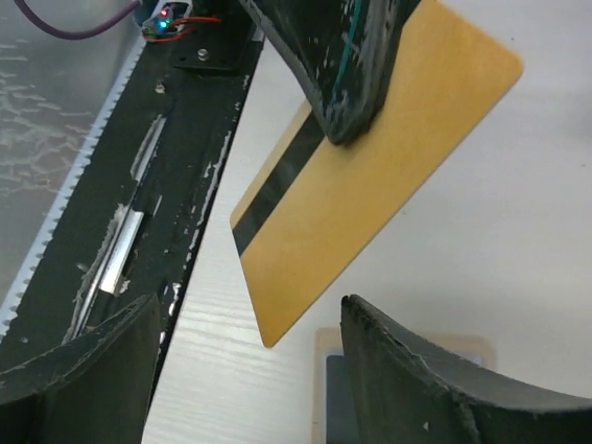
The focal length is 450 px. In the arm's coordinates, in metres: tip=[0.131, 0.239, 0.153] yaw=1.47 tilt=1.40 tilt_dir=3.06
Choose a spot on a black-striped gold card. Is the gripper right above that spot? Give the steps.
Black-striped gold card: pixel (328, 192)
Spot straight below the gripper: (248, 303)
Error right in the picture ≈ 0.024 m
Error up in the picture ≈ 0.006 m
Picture right, in the arm's axes = (cos(yaw), sin(yaw)) = (cos(1.47), sin(1.47)) = (0.101, 0.995)
Picture up, in the arm's axes = (-sin(yaw), cos(yaw)) = (-0.995, 0.101)
Move = error right × picture right + error up × picture up = 0.024 × (0.101, 0.995) + 0.006 × (-0.995, 0.101) = (-0.004, 0.024) m
Target = tip + move = (0.131, 0.239) + (-0.004, 0.024) = (0.127, 0.263) m
Length of the move = √((-0.004)² + 0.024²) = 0.024 m
Lined up (within 0.02 m)? 0.024 ≥ 0.02, so no
